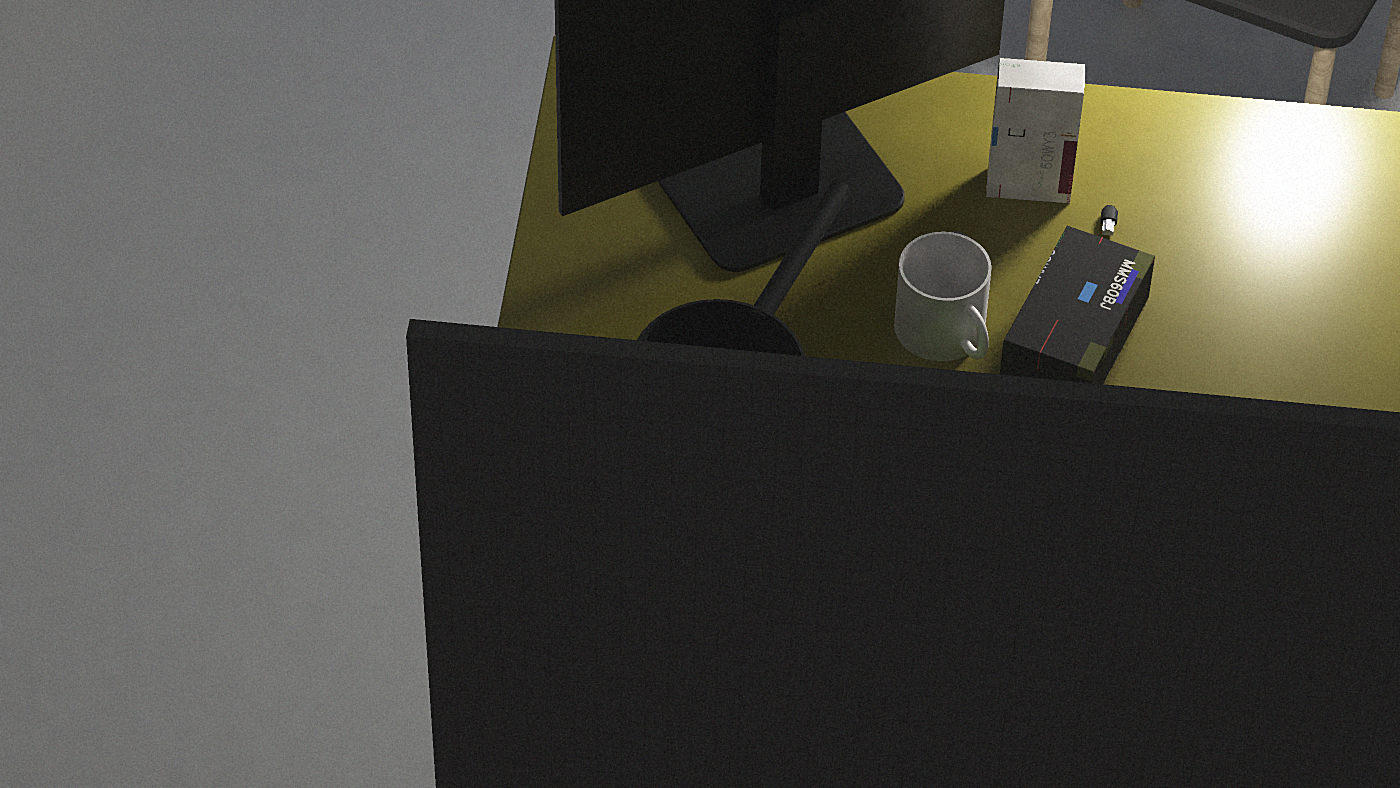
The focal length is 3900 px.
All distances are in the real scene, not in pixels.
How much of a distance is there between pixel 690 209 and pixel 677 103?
0.591 feet

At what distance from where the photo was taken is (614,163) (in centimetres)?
387.4

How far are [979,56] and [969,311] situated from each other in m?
0.339

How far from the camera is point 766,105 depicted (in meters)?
3.912

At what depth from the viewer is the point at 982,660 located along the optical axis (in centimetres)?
359.0

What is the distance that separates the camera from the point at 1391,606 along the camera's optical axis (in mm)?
3461

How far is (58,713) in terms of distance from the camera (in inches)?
185.67

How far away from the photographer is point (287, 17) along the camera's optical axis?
5487mm

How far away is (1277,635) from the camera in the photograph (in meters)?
3.512

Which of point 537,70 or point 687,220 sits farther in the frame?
point 537,70

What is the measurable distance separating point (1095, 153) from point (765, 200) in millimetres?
357

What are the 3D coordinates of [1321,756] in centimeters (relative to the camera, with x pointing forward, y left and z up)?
(364.6, -58.1, -33.9)

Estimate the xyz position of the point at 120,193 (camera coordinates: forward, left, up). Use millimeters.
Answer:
(5266, 782, 271)

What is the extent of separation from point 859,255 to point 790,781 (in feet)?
1.842

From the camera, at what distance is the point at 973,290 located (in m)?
3.919

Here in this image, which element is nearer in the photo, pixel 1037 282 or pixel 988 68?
pixel 1037 282

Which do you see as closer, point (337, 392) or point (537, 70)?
point (337, 392)
